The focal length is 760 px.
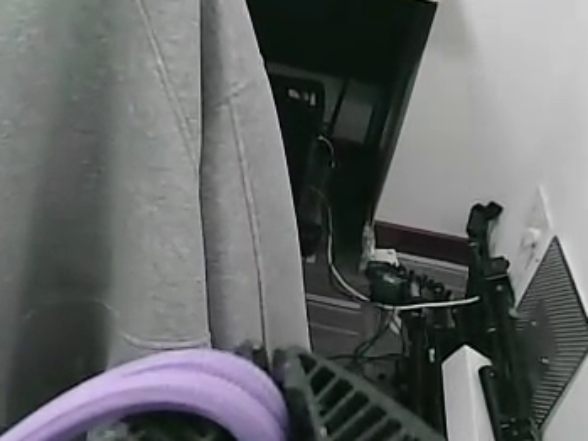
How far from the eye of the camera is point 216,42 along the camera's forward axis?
578mm

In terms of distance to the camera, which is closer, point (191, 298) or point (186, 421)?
point (186, 421)

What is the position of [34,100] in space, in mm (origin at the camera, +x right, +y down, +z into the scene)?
(-179, -83, 545)

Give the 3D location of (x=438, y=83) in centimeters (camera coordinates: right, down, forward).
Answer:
(31.1, -29.5, 161.8)

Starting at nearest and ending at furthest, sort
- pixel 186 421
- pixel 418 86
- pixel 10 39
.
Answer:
1. pixel 186 421
2. pixel 10 39
3. pixel 418 86

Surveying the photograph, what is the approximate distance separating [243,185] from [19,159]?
0.167 meters

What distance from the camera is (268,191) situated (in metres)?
0.637

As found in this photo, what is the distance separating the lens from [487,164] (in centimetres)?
170.0

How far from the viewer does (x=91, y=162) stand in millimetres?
595

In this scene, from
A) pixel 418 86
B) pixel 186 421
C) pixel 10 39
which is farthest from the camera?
pixel 418 86

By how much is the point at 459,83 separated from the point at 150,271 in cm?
115.5

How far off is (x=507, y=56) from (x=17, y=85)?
4.007 feet

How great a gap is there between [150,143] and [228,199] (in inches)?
3.00

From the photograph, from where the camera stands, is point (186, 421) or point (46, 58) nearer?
point (186, 421)

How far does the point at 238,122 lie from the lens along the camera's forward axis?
60.4cm

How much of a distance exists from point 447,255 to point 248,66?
1336mm

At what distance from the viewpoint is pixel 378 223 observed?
1.844 metres

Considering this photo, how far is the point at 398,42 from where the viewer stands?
5.171 ft

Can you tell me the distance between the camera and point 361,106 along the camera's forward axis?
5.505 feet

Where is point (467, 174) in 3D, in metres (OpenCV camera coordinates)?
(0.401, -0.107, 1.732)

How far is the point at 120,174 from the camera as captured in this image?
0.603 meters

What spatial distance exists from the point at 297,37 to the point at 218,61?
1.033m
